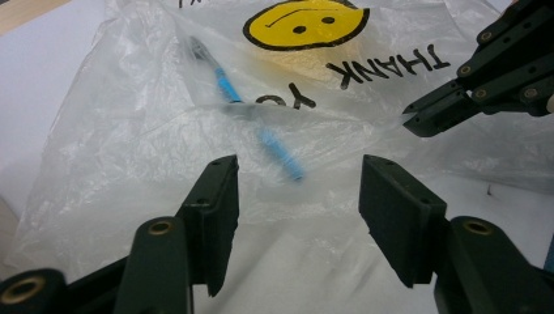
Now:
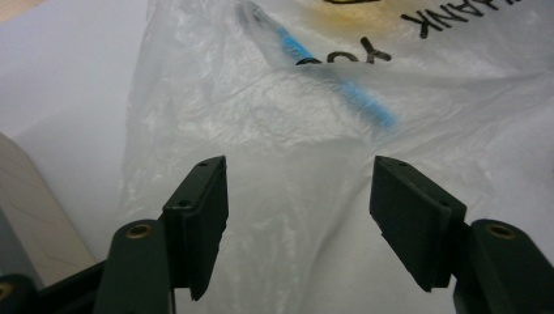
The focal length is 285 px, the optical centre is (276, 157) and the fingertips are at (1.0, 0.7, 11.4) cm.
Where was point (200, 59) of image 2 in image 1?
[138, 91]
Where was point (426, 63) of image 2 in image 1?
[346, 112]
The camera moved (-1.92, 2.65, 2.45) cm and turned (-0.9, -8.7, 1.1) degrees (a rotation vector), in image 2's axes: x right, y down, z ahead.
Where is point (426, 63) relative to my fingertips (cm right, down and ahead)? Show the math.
Same point in image 1: (346, 112)
Lens distortion: small
Without the rotation = (346, 112) rotated by (0.9, 8.7, -1.1) degrees = (393, 103)
Disparity in y = 103 - 63 = 40 px
Pixels from centre = 103 - 157 = -54 px
Depth = (focal length * move down - pixels from centre * move ahead) / disparity = (285 * 2.65 - (-54) * 2.45) / 40 = (755.25 - (-132.3)) / 40 = 887.55 / 40 = 22.2 cm
Right of the camera = (x - centre x) * depth / focal length = (426 - 276) * 22.2 / 285 = 11.7 cm
Down from the camera = (y - centre y) * depth / focal length = (63 - 157) * 22.2 / 285 = -7.3 cm
From the fingertips = (right, down, depth) - fingertips = (11.7, -7.3, 22.2) - (1.0, 0.7, 11.4) = (10.7, -8.0, 10.8) cm
Between the fingers? no
